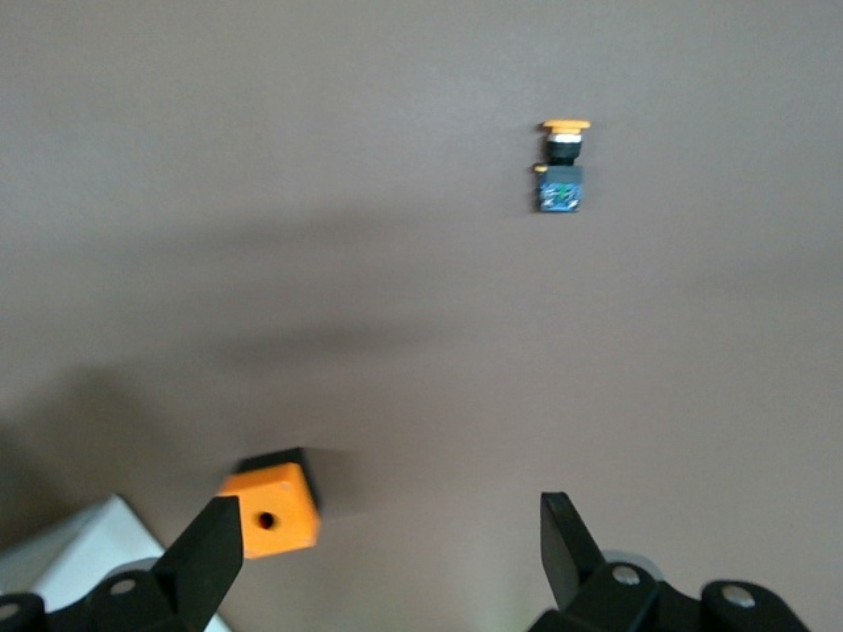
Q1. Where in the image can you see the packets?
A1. No packets in this image

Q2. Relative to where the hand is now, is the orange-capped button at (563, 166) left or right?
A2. Right

